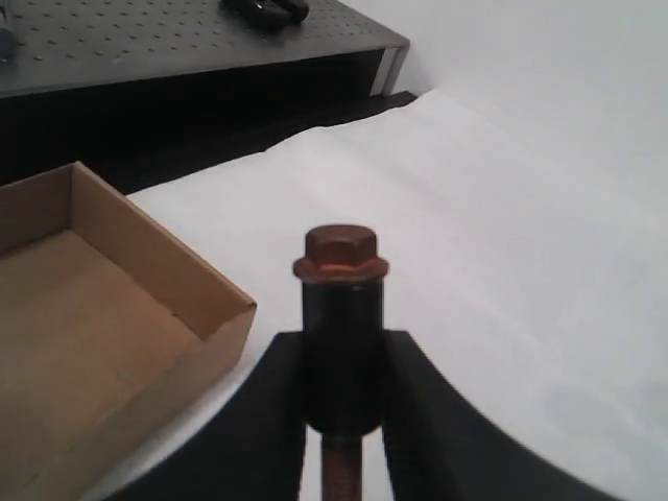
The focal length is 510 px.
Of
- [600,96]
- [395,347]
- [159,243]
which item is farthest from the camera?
[600,96]

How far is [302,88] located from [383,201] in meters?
0.18

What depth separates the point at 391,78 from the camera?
28.75 inches

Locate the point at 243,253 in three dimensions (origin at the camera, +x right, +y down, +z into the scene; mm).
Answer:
(-65, 18, 371)

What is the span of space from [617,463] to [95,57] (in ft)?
1.51

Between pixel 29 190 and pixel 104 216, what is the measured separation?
41 mm

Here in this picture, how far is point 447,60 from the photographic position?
0.70m

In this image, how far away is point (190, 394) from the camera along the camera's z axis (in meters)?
0.26

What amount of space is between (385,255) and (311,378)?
12.58 inches

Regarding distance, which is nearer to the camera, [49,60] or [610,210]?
[49,60]

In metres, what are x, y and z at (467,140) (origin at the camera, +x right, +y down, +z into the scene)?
(0.168, -0.111, 0.655)

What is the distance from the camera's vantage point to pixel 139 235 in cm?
29.7

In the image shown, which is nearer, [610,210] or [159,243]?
[159,243]

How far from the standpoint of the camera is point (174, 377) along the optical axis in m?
0.24

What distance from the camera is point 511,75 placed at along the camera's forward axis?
66.0 centimetres

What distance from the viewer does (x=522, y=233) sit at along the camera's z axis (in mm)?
521

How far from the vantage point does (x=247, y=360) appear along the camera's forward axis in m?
0.30

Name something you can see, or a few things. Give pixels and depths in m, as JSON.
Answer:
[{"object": "bolt", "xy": [340, 253], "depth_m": 0.103}, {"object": "sleeve", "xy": [340, 354], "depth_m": 0.104}]
